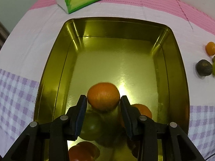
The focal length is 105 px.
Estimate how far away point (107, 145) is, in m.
0.12
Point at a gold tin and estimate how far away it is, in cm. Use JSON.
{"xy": [178, 64], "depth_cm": 11.4}
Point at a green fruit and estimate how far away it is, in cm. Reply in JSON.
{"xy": [93, 127], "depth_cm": 10.3}
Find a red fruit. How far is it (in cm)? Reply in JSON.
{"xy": [80, 155], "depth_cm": 9.1}
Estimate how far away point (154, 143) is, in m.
0.05
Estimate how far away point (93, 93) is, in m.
0.10
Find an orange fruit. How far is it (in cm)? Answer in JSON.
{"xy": [103, 95], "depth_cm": 10.1}
